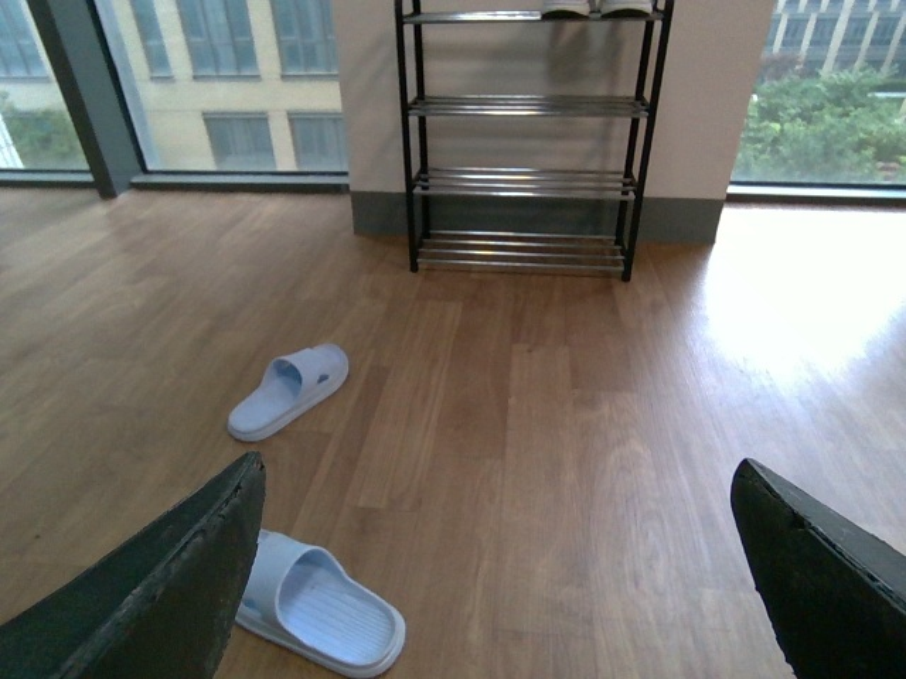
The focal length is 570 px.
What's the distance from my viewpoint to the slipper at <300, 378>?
approximately 89.3 cm
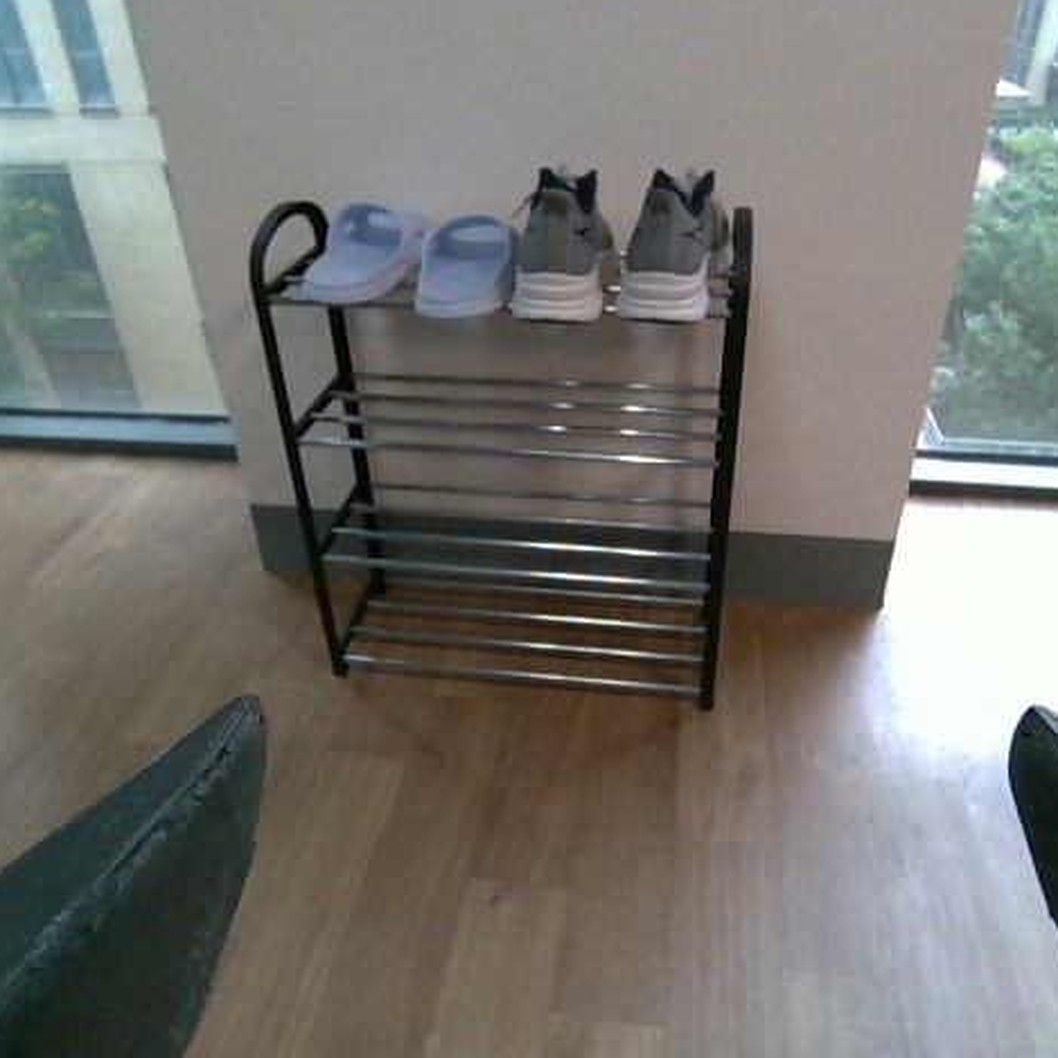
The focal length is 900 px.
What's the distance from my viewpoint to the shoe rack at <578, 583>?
approximately 130.2 cm
